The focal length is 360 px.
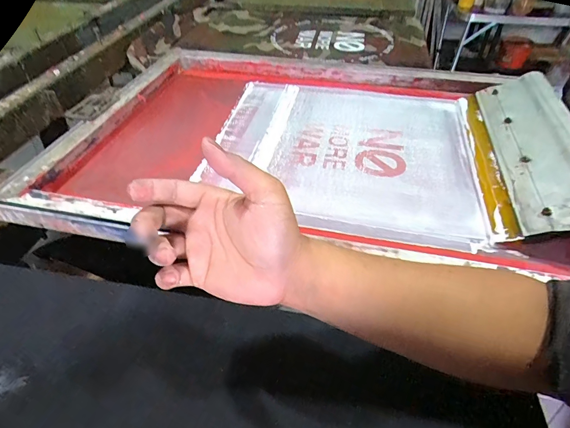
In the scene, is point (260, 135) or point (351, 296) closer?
point (351, 296)

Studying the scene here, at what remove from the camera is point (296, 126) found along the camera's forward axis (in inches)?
22.76

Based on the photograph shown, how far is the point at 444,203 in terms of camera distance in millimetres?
440

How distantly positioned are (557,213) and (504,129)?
0.176 m

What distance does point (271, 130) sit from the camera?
0.575 metres

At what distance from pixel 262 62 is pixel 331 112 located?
8.75 inches

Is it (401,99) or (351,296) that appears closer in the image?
(351,296)

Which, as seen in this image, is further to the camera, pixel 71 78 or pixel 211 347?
pixel 71 78

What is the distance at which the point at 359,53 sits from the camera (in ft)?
2.750

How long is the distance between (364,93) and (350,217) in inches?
13.30

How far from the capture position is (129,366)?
30.1 cm

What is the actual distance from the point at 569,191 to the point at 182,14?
3.271 feet

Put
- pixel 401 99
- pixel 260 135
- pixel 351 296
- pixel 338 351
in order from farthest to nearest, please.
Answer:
pixel 401 99 > pixel 260 135 > pixel 338 351 > pixel 351 296

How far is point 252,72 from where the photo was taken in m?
0.737

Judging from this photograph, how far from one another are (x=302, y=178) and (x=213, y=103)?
0.268 m

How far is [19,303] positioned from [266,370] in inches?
9.52

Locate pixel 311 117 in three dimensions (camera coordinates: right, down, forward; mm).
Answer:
(44, -156, 588)

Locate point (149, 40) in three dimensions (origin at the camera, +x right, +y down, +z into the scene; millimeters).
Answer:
(-315, -405, 844)

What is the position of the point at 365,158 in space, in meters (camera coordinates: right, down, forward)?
(0.113, -0.077, 0.510)

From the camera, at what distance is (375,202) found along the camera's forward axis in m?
0.448

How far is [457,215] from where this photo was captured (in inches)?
16.72

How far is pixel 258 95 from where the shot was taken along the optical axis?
0.667m

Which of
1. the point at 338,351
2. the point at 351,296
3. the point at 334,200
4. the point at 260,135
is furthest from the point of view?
the point at 260,135
